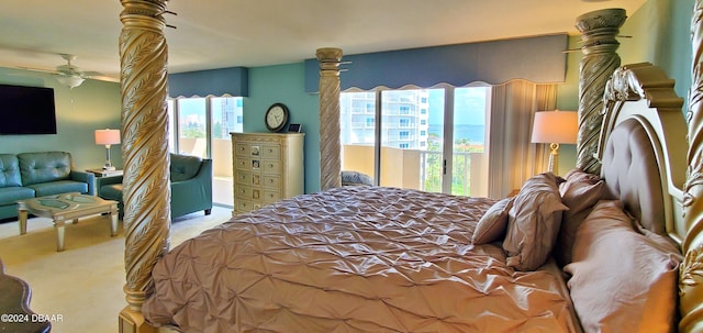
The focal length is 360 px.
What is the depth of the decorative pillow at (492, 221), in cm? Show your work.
Endpoints: (513, 197), (473, 244)
Physical span ≈ 30.0 cm
Span in pixels = √((513 − 473)² + (244 − 197)²) = 62 px
Depth = focal length × physical span / span in pixels = 360 × 30.0 / 62 = 174.2 cm
